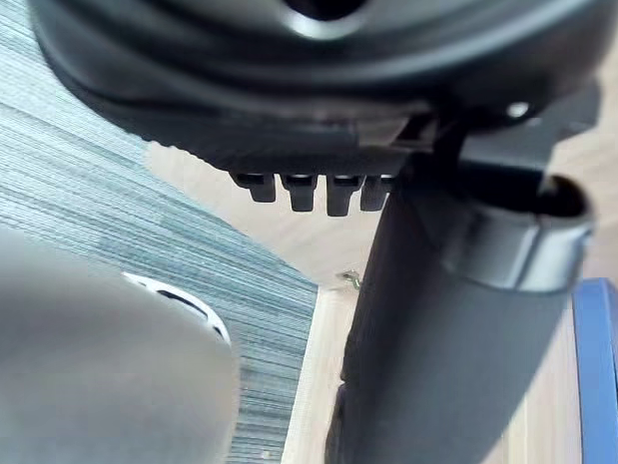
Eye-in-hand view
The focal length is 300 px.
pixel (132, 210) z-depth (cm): 55.9
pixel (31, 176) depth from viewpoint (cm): 49.9
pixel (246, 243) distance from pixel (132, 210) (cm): 21.5
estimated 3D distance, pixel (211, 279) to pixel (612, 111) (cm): 59.4
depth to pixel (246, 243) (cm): 65.1
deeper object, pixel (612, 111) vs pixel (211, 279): pixel (211, 279)
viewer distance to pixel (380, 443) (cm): 5.8
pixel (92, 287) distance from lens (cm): 9.9
